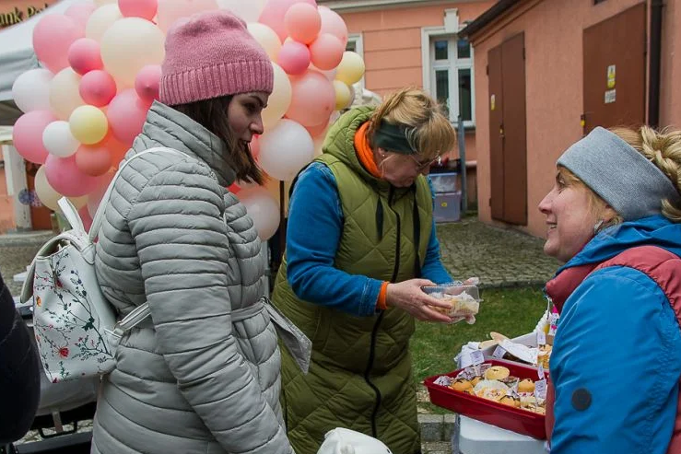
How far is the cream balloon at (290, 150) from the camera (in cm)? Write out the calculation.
Edges: (263, 169), (305, 128)
True size ~ 31.7 cm
Apparent size = sqrt((305 - 263)**2 + (169 - 128)**2) = 59 px
Focal length ~ 740 px
Distance from the camera = focal length * true size / apparent size = 740 * 31.7 / 59 = 397.6 cm
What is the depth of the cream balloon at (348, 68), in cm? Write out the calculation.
Edges: (350, 50), (350, 85)
True size ~ 20.7 cm
Apparent size = 85 - 50 = 35 px
Distance from the camera = focal length * true size / apparent size = 740 * 20.7 / 35 = 437.7 cm
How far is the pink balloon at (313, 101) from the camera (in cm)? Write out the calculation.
Edges: (311, 71), (311, 131)
True size ~ 32.5 cm
Apparent size = 131 - 71 = 60 px
Distance from the camera = focal length * true size / apparent size = 740 * 32.5 / 60 = 400.8 cm
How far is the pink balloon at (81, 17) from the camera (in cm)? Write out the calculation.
Edges: (92, 0), (79, 32)
True size ~ 21.2 cm
Apparent size = sqrt((92 - 79)**2 + (32 - 0)**2) = 35 px
Distance from the camera = focal length * true size / apparent size = 740 * 21.2 / 35 = 448.2 cm
